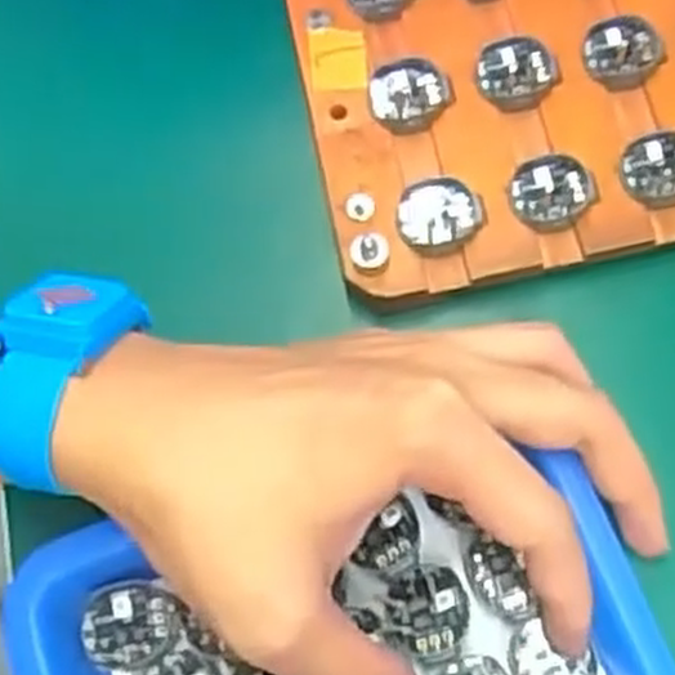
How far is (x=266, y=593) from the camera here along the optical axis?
256mm

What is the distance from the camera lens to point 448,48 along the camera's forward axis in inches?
14.38

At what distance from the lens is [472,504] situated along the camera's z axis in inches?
10.38

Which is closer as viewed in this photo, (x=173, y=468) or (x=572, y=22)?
(x=173, y=468)

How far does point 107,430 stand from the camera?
26.9 cm

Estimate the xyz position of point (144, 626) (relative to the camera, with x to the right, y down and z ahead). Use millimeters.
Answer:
(-56, 86, 314)

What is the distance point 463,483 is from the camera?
0.854ft

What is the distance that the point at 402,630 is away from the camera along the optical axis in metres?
0.302

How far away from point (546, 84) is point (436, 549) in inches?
6.57

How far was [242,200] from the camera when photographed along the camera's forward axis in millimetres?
556

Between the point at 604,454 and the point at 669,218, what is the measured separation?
95mm

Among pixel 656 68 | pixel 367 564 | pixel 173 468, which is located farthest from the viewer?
pixel 656 68

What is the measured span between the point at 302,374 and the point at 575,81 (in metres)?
0.162

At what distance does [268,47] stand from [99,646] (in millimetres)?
273

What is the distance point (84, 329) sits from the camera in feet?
0.918

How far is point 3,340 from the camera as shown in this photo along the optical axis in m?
0.283

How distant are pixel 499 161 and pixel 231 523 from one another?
0.162 metres

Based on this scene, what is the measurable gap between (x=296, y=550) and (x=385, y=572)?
0.202ft

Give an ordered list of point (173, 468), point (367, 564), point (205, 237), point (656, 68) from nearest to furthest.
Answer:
point (173, 468), point (367, 564), point (656, 68), point (205, 237)

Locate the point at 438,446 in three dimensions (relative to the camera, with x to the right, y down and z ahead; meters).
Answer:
(0.026, 0.027, 0.255)

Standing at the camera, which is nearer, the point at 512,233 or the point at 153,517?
the point at 153,517

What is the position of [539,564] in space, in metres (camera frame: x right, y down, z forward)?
(0.055, 0.061, 0.271)
